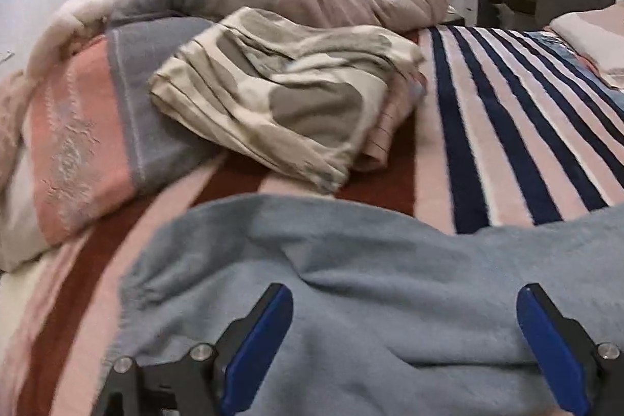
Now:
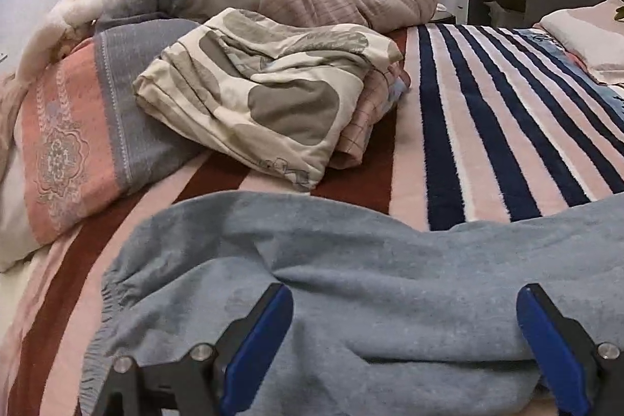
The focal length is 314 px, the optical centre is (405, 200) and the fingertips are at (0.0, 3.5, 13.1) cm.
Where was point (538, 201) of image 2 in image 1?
[559, 205]
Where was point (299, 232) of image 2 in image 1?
[330, 236]
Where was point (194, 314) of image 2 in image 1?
[221, 319]
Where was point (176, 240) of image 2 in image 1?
[199, 243]
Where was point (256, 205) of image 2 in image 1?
[285, 209]
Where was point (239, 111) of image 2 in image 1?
[259, 112]
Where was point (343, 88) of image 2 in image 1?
[368, 91]
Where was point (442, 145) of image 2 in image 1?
[462, 148]
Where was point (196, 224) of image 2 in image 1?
[221, 227]
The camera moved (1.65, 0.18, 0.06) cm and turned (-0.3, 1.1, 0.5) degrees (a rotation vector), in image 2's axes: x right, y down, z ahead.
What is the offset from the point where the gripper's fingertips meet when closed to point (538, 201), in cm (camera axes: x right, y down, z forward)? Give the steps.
Match in image 1: (559, 205)
Lens distortion: too large to triangulate
Depth by eye ≈ 28.2 cm
Right of the camera ≈ 12.8 cm
Down from the camera ≈ 0.1 cm
From the fingertips = (right, down, depth) - fingertips = (12.8, 0.1, 28.2) - (0.0, 3.5, 13.1) = (12.8, -3.4, 15.1) cm
Would closing now pinch that exact spot? no
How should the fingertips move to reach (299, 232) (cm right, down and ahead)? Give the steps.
Match in image 1: (330, 236)
Lens distortion: too large to triangulate
Depth by eye ≈ 17.5 cm
Right of the camera ≈ -6.1 cm
Down from the camera ≈ 1.8 cm
From the fingertips = (right, down, depth) - fingertips = (-6.1, 1.8, 17.5) - (0.0, 3.5, 13.1) = (-6.1, -1.7, 4.4) cm
Would closing now pinch that exact spot? no
